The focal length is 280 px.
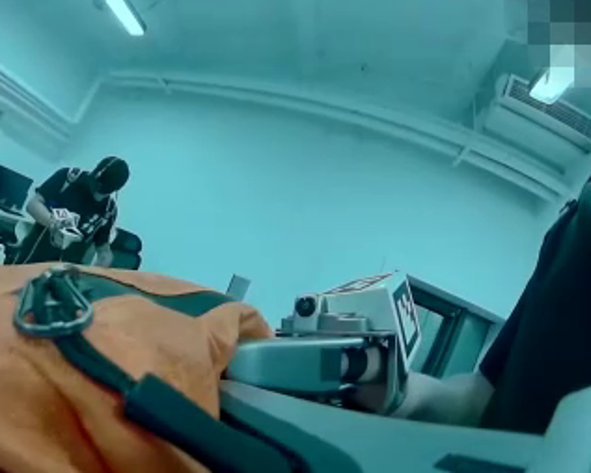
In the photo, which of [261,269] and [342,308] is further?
[261,269]

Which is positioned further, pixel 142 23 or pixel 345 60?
pixel 345 60

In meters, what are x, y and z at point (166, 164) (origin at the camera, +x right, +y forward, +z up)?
(-1.264, 2.609, 0.758)

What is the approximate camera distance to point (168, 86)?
2.686 metres

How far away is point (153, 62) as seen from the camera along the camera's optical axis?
9.275 feet

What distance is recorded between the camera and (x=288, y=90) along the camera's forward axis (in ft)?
8.017

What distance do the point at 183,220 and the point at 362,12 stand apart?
236.9 cm

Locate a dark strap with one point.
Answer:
[185,418]

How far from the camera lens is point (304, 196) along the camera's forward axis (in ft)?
8.304

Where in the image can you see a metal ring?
[56, 308]

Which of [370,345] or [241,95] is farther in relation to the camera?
[241,95]

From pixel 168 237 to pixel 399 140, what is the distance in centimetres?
231.6

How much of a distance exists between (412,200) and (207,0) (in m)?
2.533

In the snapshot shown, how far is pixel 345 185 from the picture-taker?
2549 mm

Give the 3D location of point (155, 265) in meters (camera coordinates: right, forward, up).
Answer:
(-1.284, 2.396, -0.278)

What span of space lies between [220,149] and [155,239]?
109.7cm

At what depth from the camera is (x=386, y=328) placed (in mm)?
210

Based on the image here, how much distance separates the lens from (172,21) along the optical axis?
2.307 meters

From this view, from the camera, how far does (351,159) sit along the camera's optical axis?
8.531ft
